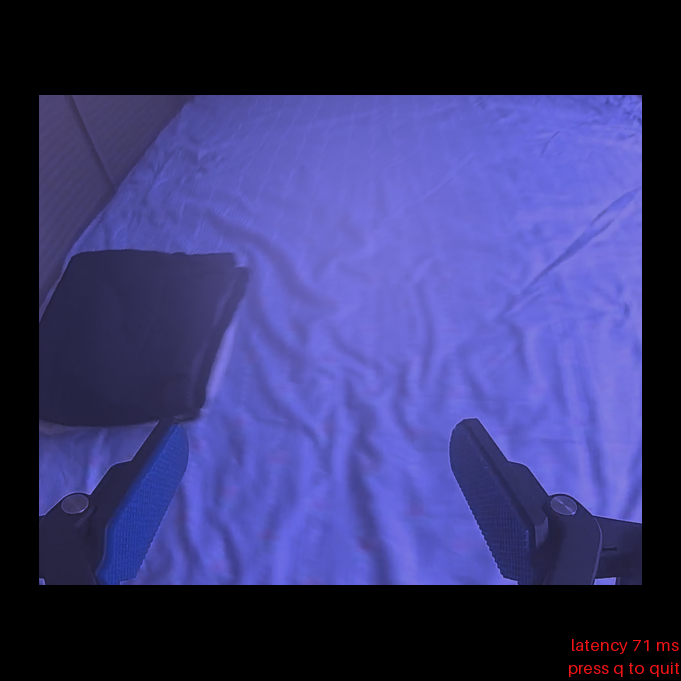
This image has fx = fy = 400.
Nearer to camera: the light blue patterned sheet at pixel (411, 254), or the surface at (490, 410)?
the surface at (490, 410)

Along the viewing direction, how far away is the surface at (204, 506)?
approx. 381 mm

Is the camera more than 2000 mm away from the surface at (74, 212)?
no

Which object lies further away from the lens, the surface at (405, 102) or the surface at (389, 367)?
the surface at (405, 102)

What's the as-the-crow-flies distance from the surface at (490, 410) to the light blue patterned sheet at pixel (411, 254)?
approx. 246 mm

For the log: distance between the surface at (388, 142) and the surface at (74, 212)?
approx. 1172 mm

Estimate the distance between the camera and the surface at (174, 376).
approx. 387 mm

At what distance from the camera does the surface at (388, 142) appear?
approx. 723 mm

